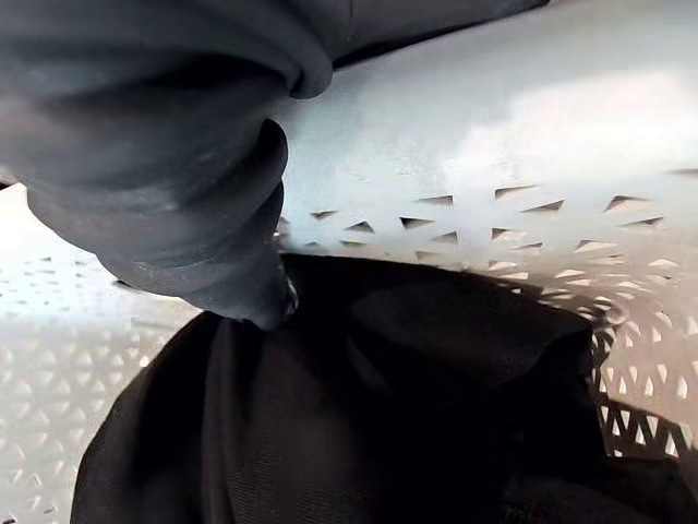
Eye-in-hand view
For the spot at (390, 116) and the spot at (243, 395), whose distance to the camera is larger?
The spot at (243, 395).
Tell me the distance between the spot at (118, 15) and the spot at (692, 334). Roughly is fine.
Around 180mm.
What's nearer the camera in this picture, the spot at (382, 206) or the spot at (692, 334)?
The spot at (382, 206).
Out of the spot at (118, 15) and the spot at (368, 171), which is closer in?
The spot at (118, 15).
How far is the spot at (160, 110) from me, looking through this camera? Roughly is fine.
Around 33mm.
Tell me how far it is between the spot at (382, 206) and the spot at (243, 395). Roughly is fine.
Around 65mm.
